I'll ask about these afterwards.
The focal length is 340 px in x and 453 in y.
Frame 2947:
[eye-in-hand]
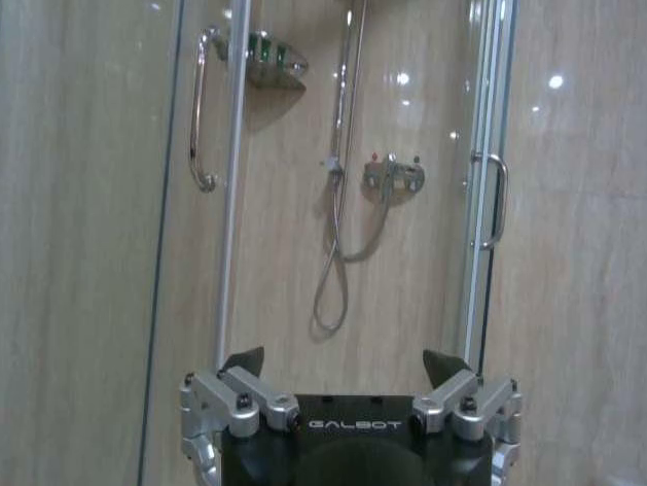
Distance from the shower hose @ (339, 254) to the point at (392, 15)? 67.8 cm
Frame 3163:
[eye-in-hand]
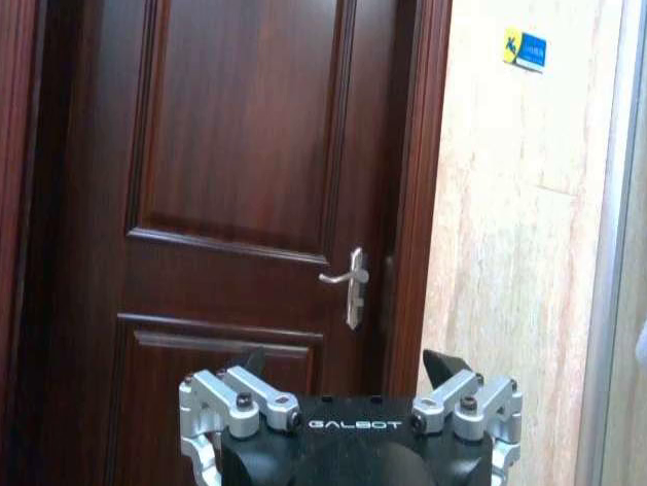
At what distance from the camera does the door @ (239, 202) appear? 77.1 cm
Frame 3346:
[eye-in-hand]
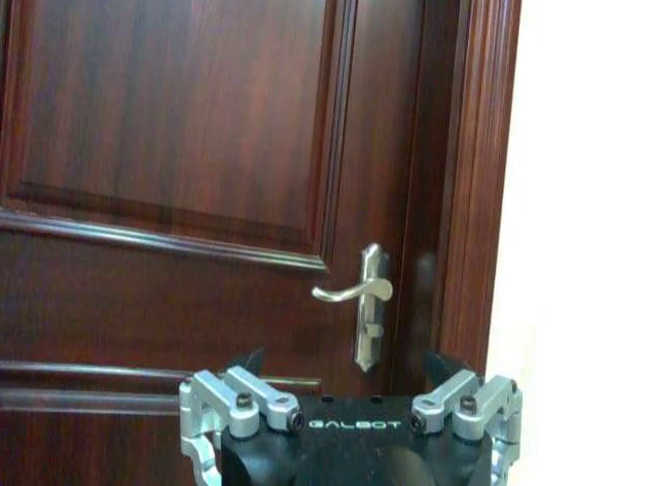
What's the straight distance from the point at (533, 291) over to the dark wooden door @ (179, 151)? 52.8 cm
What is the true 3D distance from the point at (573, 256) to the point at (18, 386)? 78.4 cm
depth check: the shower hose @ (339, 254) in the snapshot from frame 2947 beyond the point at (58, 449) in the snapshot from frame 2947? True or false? True
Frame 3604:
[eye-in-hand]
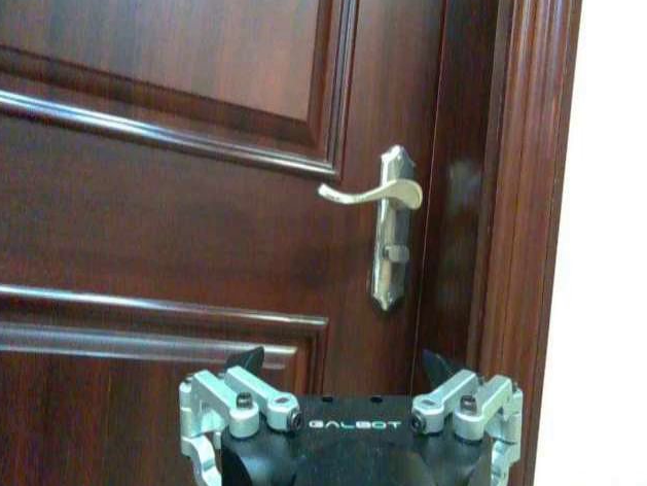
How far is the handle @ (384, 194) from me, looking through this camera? 36.0 cm
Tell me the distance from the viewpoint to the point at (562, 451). 36.3 cm
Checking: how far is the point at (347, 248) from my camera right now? 40.5 cm
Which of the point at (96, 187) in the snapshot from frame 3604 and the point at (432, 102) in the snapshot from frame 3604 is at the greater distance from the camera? The point at (432, 102) in the snapshot from frame 3604
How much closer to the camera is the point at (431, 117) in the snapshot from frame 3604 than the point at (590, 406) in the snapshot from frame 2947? 56.0 cm
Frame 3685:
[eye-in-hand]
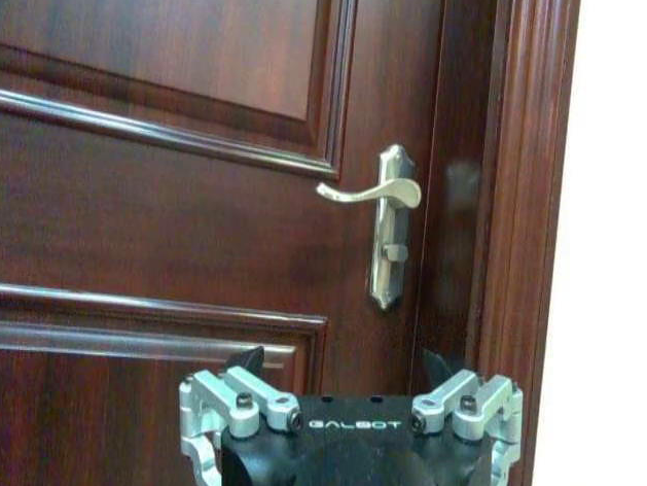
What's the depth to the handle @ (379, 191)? 35.9 cm
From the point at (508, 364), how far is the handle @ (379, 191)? 18.1 cm
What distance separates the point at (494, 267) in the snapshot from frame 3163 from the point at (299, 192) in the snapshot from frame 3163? 48.9 cm
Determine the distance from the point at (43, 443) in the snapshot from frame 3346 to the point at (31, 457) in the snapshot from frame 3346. 1.6 cm
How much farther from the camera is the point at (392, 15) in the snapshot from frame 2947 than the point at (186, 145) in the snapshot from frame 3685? 84.8 cm
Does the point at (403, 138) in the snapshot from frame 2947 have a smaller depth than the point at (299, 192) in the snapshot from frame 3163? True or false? False
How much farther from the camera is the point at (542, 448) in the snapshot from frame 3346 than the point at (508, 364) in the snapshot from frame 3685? 16.8 cm
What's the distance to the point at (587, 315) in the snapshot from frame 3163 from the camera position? 86.4 cm
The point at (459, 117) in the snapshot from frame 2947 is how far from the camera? 108.3 cm
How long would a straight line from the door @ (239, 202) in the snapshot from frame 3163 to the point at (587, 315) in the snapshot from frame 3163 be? 91.9 cm
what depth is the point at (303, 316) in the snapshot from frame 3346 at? 50.7 cm
